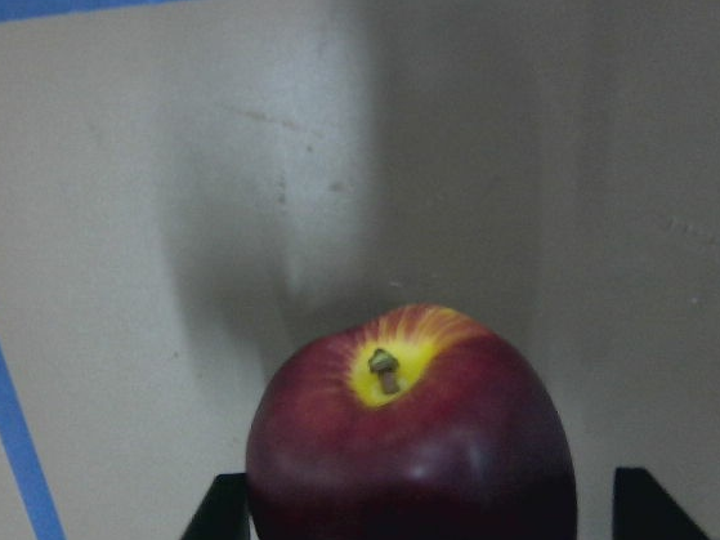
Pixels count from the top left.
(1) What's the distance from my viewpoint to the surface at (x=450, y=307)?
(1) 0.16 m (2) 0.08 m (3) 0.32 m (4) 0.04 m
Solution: (1)
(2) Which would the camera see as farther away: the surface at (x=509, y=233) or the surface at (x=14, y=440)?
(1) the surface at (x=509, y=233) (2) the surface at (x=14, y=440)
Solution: (2)
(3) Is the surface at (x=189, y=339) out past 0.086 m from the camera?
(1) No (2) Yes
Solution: (2)
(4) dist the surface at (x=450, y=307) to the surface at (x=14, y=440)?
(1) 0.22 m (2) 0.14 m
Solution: (2)
